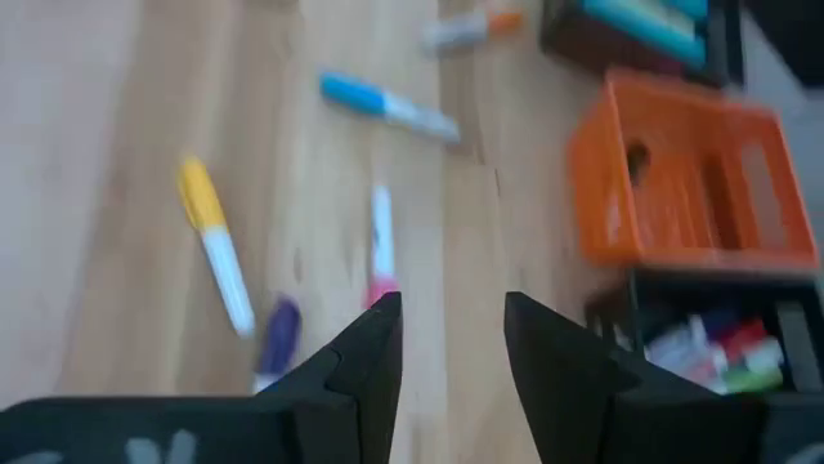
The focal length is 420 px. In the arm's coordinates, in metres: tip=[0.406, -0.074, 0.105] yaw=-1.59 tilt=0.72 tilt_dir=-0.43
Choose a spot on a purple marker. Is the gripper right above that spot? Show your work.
Purple marker: at (285, 321)
Going straight down, the gripper lands at: (357, 330)
Error right in the image ≈ -0.036 m
Error up in the image ≈ 0.002 m
Image right, in the arm's axes = (cos(yaw), sin(yaw)) = (cos(-1.59), sin(-1.59)) = (-0.019, -1.000)
Image up, in the arm's axes = (-sin(yaw), cos(yaw)) = (1.000, -0.019)
Move = error right · image right + error up · image up = -0.036 · (-0.019, -1.000) + 0.002 · (1.000, -0.019) = (0.003, 0.036) m
Goal = tip + move = (0.406, -0.074) + (0.003, 0.036) = (0.409, -0.038) m
Length of the move = √(0.003² + 0.036²) = 0.036 m
Lined up (within 0.02 m)? 0.036 ≥ 0.02, so no
